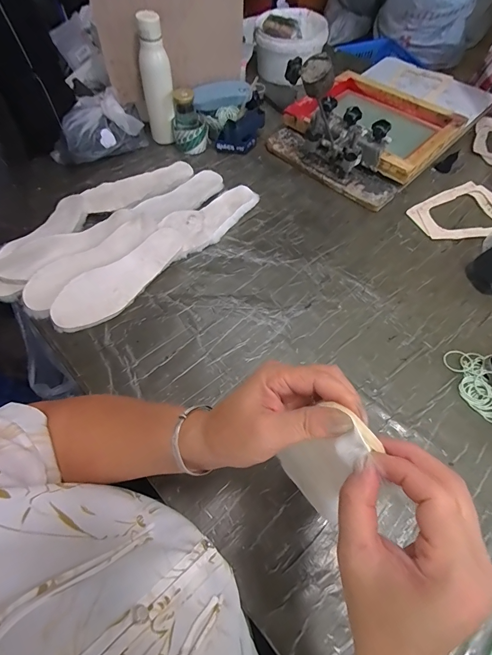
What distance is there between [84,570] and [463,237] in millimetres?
803

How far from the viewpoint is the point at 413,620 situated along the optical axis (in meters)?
0.156

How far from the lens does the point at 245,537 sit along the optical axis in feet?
1.352

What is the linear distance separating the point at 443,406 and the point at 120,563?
47.3cm

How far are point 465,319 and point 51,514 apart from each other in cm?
64.6

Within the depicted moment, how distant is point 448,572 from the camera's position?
15.3 centimetres

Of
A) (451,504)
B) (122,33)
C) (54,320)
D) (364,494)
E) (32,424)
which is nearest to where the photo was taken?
(451,504)

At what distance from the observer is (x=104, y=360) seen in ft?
1.768

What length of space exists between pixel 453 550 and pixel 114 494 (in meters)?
0.275

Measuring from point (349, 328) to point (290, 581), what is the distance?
376 mm

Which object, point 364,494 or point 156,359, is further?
point 156,359

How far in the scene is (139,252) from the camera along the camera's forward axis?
24.74 inches

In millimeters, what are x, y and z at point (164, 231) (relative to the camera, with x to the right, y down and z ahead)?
(-161, -191, 651)

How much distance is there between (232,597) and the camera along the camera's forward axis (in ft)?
0.965

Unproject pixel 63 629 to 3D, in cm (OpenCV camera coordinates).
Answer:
(-11.6, 19.2, 20.7)

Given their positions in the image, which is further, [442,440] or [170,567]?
[442,440]

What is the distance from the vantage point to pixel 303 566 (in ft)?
1.299

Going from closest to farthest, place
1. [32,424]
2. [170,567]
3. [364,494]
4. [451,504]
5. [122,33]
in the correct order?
[451,504]
[364,494]
[170,567]
[32,424]
[122,33]

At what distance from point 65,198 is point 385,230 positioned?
2.262 ft

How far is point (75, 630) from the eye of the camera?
0.693 ft

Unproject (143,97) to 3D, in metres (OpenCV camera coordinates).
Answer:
(-0.247, -0.555, 0.798)

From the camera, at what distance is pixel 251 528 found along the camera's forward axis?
41.7 cm

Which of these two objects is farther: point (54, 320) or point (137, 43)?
point (137, 43)
